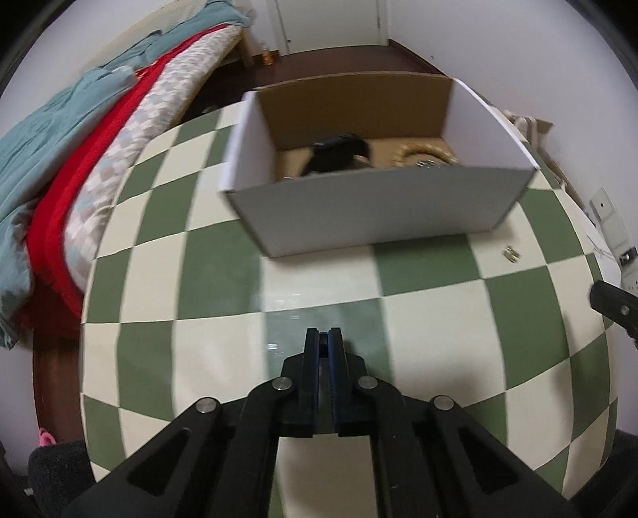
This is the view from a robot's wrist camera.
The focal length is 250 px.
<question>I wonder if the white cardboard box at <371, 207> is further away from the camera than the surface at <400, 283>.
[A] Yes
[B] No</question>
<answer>B</answer>
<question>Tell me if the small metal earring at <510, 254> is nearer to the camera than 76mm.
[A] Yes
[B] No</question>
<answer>B</answer>
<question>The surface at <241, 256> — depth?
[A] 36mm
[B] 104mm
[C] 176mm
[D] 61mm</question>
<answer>C</answer>
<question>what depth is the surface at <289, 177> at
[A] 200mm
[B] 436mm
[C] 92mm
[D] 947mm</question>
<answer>A</answer>
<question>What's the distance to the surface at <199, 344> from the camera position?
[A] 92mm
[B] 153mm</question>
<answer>B</answer>
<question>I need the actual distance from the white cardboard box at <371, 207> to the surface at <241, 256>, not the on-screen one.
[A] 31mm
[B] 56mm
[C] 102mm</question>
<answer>C</answer>
